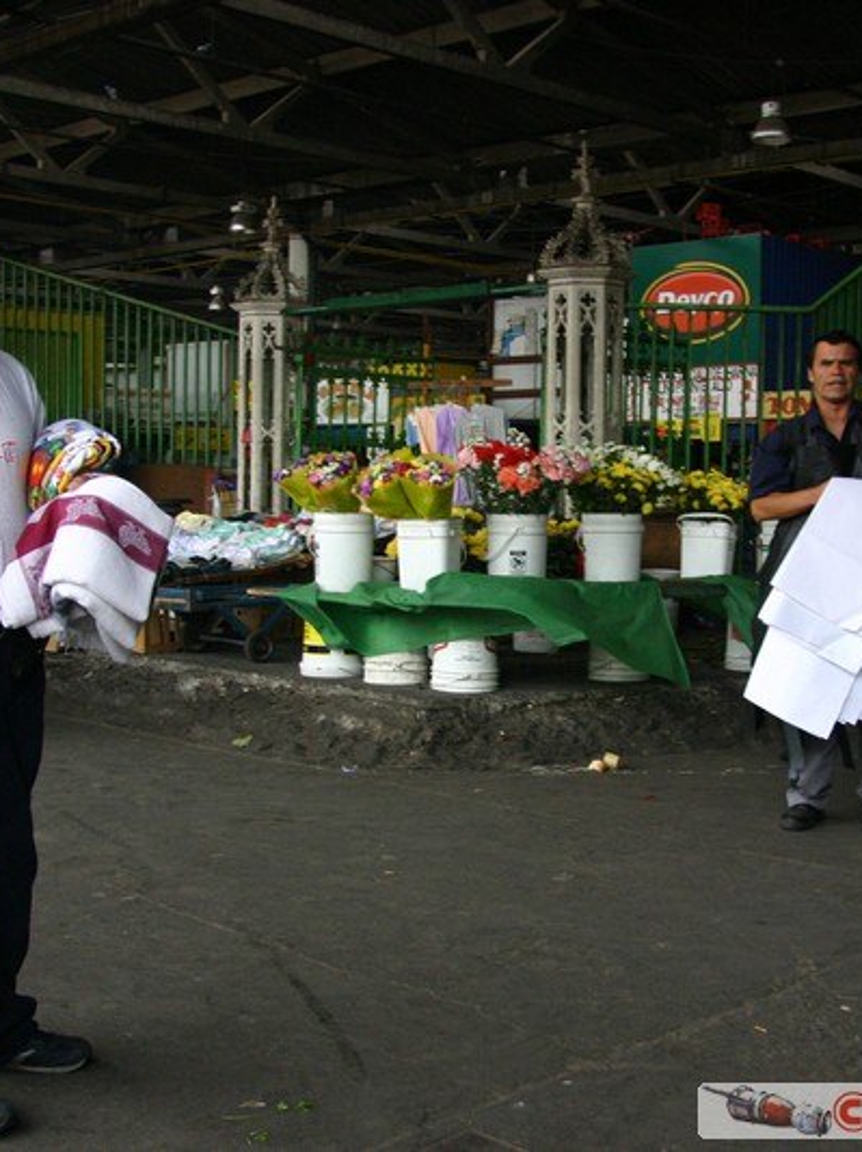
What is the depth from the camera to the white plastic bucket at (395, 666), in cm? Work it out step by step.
Edge pixels: (362, 670), (428, 668)
Physical size across the view: about 34.1 cm
Size in pixels = sqrt((428 - 362)^2 + (670 - 668)^2) = 66 px
Focal length: about 1520 px
Depth = focal length * physical size / size in pixels = 1520 * 34.1 / 66 = 785.3 cm
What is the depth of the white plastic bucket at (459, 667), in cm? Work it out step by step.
Edge pixels: (429, 668), (499, 668)
Physical size across the view: about 35.0 cm
Size in pixels = 499 - 429 = 70 px
Depth = focal length * physical size / size in pixels = 1520 * 35.0 / 70 = 760.0 cm
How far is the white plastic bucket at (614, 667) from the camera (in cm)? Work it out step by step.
Edge pixels: (589, 648), (644, 681)
Physical size across the view: about 33.9 cm
Size in pixels = sqrt((644 - 589)^2 + (681 - 648)^2) = 64 px
Depth = focal length * physical size / size in pixels = 1520 * 33.9 / 64 = 805.1 cm
